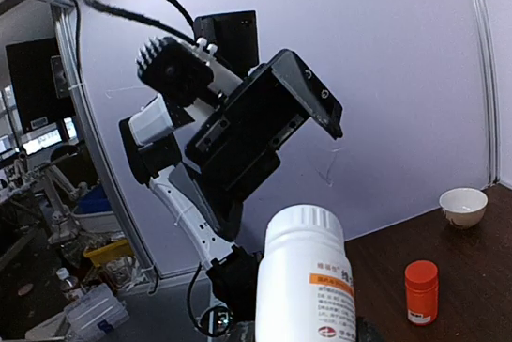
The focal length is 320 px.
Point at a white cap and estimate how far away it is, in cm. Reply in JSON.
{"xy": [301, 217], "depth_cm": 10.7}
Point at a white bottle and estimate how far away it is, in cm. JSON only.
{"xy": [306, 322], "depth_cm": 7.6}
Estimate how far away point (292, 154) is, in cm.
73.3
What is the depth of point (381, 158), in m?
0.776
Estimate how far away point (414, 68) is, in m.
0.724
